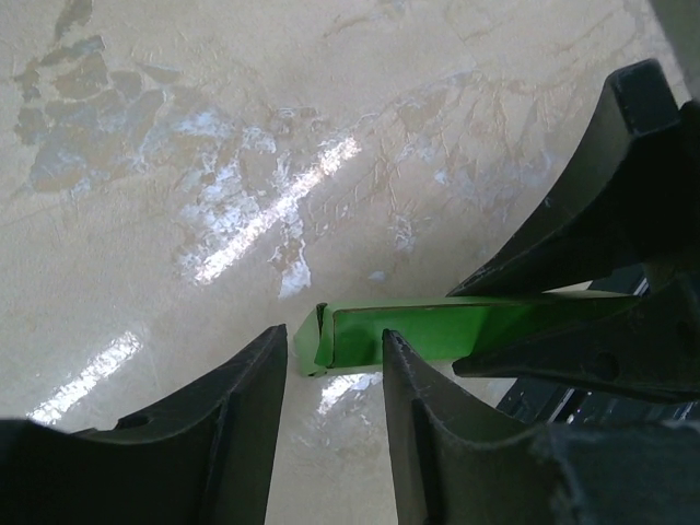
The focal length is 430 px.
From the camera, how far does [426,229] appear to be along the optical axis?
0.262 m

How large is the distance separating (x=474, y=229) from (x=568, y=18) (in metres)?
0.183

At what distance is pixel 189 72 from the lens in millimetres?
240

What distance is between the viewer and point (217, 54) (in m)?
0.245

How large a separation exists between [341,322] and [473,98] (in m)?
0.201

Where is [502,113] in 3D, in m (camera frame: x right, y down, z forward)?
(0.098, -0.103, 0.286)

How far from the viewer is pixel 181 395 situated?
8.7 centimetres

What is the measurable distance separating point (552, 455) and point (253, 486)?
0.269ft

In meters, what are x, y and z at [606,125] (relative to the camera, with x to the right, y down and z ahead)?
(0.063, -0.036, 0.107)

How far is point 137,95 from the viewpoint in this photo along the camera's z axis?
0.231 meters

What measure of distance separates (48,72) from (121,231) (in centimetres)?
9.3

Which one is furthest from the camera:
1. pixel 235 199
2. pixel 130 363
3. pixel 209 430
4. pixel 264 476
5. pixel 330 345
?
pixel 235 199

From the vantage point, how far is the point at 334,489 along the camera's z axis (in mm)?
230

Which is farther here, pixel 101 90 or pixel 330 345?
pixel 101 90

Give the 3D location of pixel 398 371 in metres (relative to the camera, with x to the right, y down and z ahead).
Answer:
(0.010, 0.025, 0.102)

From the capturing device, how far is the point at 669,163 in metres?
0.104

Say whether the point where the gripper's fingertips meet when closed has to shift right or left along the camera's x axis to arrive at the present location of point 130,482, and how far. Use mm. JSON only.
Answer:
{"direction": "left", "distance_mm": 18}

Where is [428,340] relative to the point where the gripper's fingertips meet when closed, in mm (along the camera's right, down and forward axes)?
(36, 5, 17)

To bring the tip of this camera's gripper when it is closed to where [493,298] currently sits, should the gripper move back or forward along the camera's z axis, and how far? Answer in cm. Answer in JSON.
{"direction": "forward", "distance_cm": 2.3}

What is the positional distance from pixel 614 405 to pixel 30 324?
0.338 m

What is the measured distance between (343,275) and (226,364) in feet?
0.473

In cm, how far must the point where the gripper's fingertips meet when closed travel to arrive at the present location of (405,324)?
3.0

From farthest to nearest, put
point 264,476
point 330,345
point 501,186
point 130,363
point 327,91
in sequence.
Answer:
point 501,186
point 327,91
point 130,363
point 330,345
point 264,476

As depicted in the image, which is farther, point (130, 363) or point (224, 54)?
point (224, 54)

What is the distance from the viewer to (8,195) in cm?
21.1

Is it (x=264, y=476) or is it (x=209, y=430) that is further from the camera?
(x=264, y=476)

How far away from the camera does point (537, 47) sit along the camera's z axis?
0.985 ft
